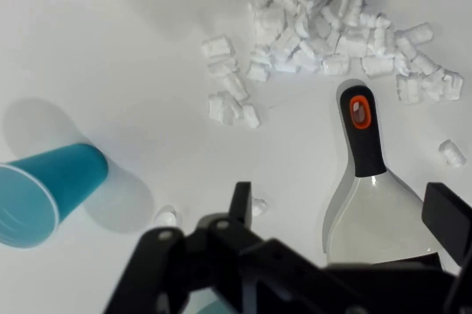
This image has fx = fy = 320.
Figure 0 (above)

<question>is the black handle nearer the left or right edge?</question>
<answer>right</answer>
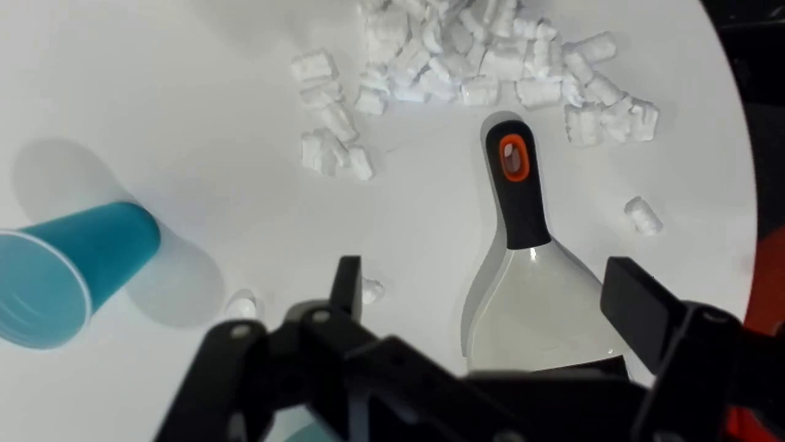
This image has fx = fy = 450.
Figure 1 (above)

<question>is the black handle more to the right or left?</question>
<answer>right</answer>
